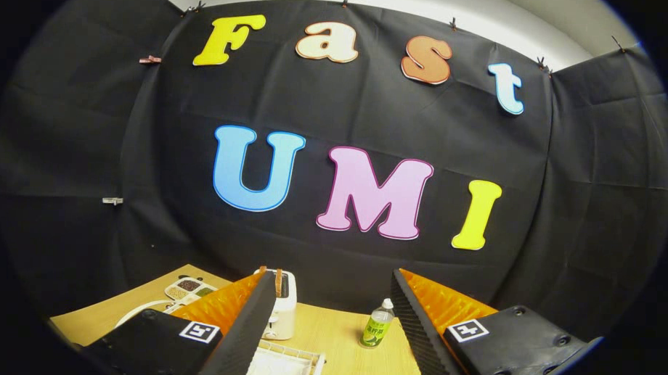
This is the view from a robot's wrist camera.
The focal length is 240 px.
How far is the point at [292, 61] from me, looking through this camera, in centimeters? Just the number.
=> 73
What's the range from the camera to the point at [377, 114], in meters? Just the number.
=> 0.75
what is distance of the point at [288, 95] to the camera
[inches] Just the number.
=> 29
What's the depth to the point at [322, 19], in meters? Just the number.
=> 0.72
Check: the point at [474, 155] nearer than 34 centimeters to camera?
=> no
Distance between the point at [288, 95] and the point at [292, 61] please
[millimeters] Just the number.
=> 161
